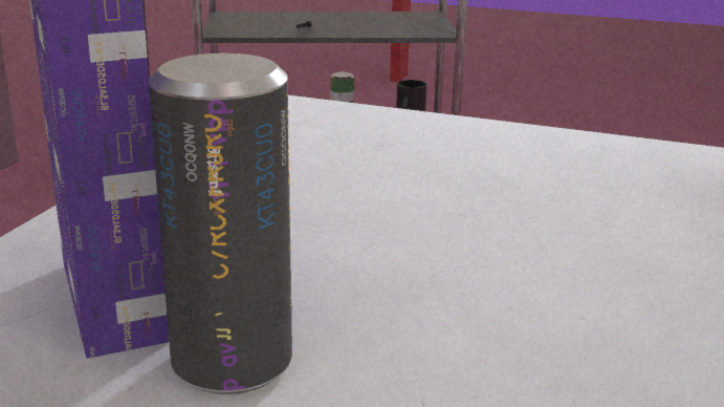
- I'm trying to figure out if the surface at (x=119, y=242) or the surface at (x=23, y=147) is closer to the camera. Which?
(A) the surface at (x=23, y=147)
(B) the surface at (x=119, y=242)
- B
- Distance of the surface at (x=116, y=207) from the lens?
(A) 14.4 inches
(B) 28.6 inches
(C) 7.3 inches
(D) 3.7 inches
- A
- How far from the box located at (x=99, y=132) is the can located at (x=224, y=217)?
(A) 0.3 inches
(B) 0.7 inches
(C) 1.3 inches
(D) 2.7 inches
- D
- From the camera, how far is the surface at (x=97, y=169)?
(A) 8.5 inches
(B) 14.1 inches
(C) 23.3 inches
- B
